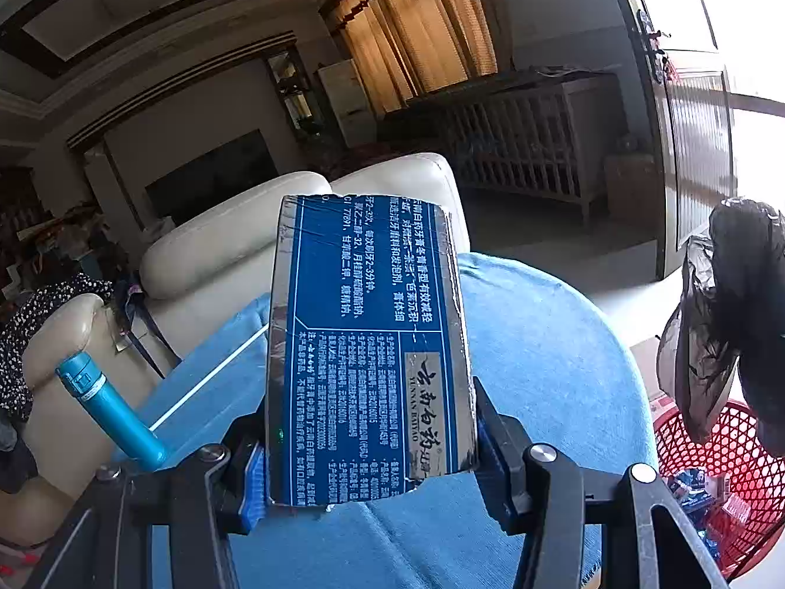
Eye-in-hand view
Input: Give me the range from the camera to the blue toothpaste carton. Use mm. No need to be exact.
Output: Approximately 89 millimetres.
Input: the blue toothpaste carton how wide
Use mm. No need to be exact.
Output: 51 millimetres or so.
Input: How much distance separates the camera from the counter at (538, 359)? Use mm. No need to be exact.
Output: It's 415 millimetres away.
